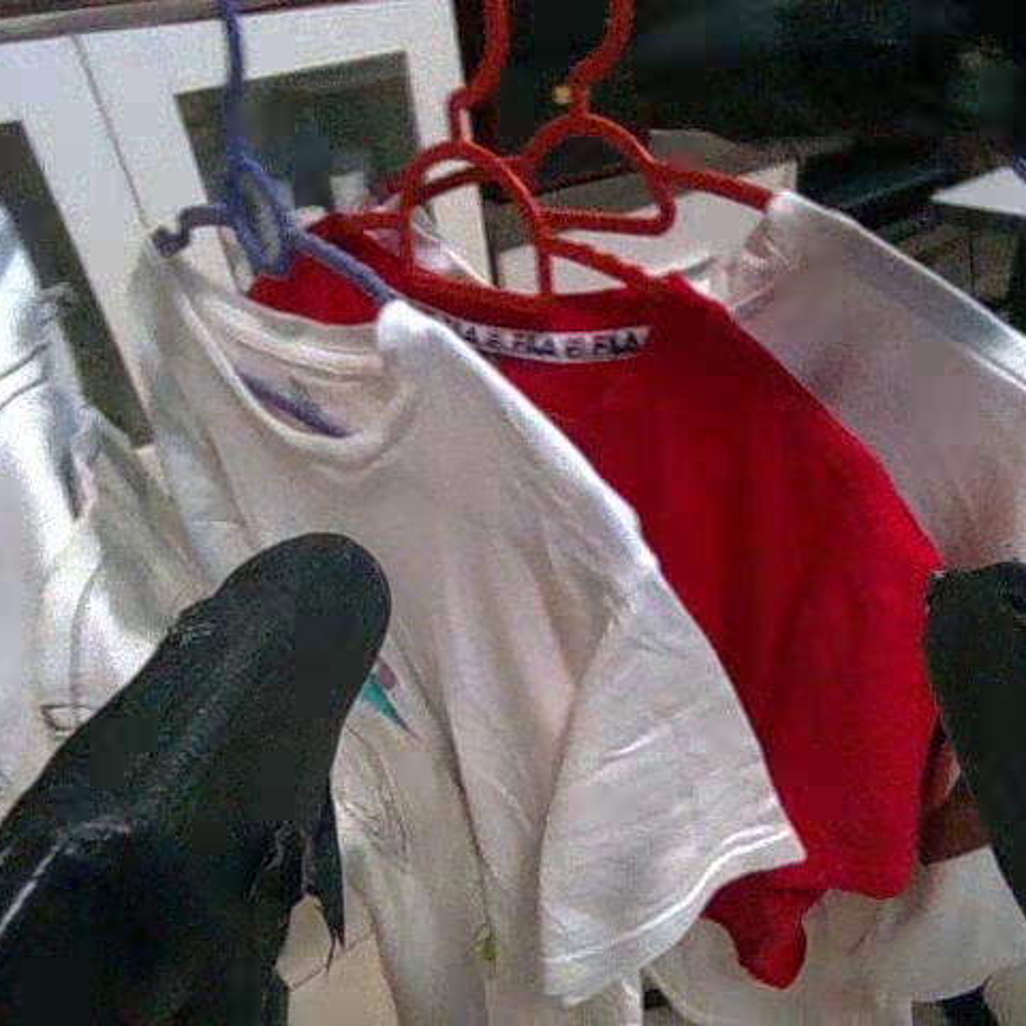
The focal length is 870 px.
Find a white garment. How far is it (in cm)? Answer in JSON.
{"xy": [552, 667], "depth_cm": 31.7}
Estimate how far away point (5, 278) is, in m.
0.25
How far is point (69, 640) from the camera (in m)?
0.20
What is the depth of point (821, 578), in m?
0.32
